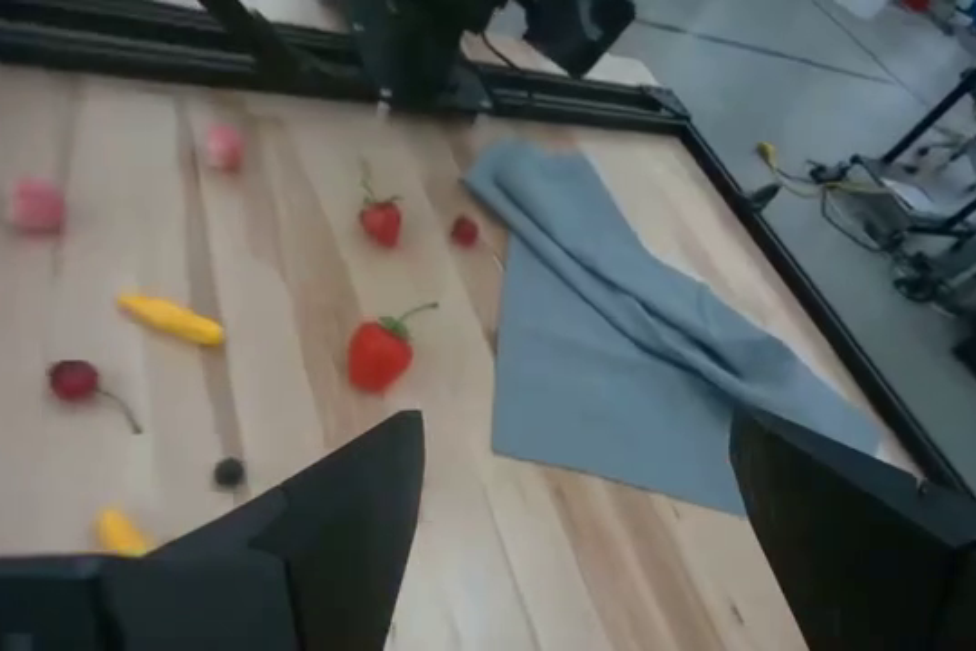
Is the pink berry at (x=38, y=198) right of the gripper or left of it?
left
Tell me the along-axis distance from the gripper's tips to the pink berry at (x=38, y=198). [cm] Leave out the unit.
26.3
